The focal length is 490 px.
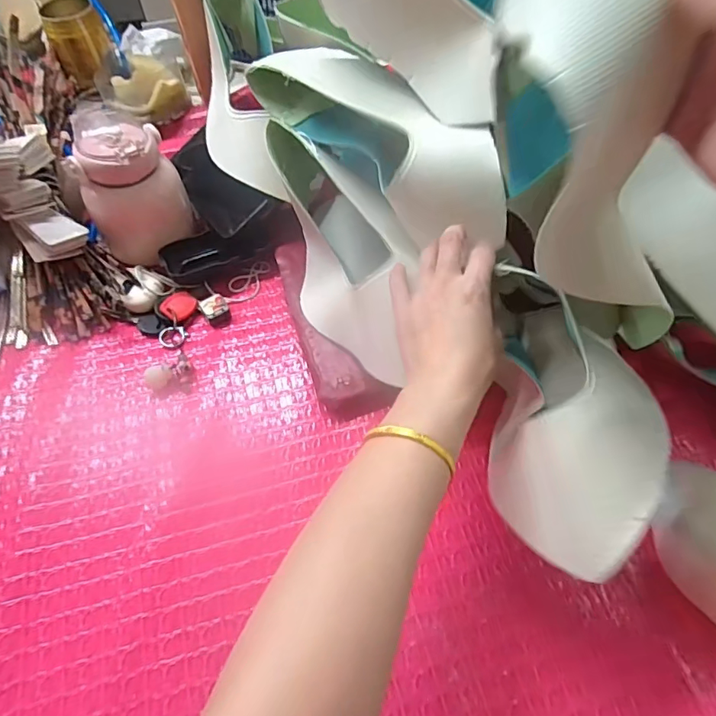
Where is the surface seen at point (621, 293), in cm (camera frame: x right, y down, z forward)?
(14.6, -3.6, 27.2)

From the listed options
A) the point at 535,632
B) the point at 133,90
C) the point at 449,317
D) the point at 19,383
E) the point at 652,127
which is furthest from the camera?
the point at 133,90

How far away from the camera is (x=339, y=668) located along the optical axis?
0.583 ft

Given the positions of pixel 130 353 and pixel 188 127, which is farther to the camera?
pixel 188 127

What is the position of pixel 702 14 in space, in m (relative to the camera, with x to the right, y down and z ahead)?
(0.131, -0.131, 0.187)

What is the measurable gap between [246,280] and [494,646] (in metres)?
0.391

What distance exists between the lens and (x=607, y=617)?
34.7 cm

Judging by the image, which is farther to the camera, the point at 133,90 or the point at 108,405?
the point at 133,90

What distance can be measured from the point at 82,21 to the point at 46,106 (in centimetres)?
13.1

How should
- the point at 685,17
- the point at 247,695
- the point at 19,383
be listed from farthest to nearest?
1. the point at 19,383
2. the point at 685,17
3. the point at 247,695

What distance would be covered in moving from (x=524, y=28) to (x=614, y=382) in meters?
0.203

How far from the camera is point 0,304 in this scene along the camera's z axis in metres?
0.478

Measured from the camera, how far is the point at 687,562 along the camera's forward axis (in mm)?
350

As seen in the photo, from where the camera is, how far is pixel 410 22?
39.1cm

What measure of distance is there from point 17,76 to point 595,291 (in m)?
0.580

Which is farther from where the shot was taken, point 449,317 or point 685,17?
point 449,317

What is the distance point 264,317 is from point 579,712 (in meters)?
0.399

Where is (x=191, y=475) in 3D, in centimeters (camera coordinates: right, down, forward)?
(-13.7, 9.6, 40.5)

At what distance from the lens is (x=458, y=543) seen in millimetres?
373

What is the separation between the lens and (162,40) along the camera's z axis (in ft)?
2.036

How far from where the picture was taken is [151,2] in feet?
2.182

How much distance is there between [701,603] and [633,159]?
1.002ft

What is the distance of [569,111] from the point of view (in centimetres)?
19.7
